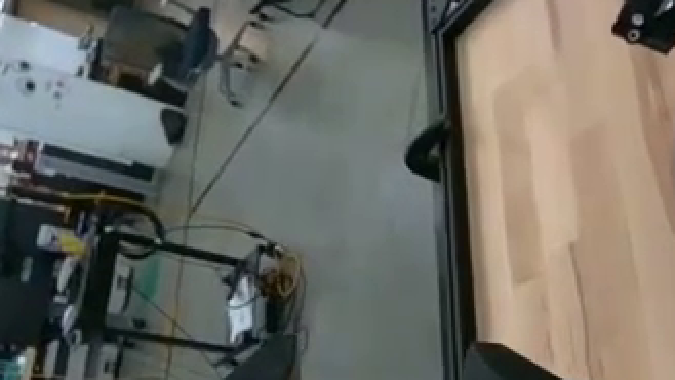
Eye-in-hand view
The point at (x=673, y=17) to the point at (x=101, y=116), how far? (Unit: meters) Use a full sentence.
distance from the point at (x=673, y=17) to the point at (x=101, y=116) is roughly 5.23 m
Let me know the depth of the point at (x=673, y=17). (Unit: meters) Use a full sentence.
The distance from the camera to the point at (x=673, y=17) is 0.34 m.
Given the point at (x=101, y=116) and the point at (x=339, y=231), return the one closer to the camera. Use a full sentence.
Checking the point at (x=101, y=116) against the point at (x=339, y=231), the one with less depth is the point at (x=339, y=231).
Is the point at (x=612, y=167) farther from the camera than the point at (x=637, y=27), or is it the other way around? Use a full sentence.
Of the point at (x=612, y=167) and the point at (x=637, y=27), the camera is farther from the point at (x=612, y=167).
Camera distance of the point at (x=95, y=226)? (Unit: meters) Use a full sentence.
The point at (x=95, y=226) lies at roughly 3.11 m from the camera.
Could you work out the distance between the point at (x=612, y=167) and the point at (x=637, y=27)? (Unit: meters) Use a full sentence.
The actual distance between the point at (x=612, y=167) and the point at (x=637, y=27) is close to 0.22 m.
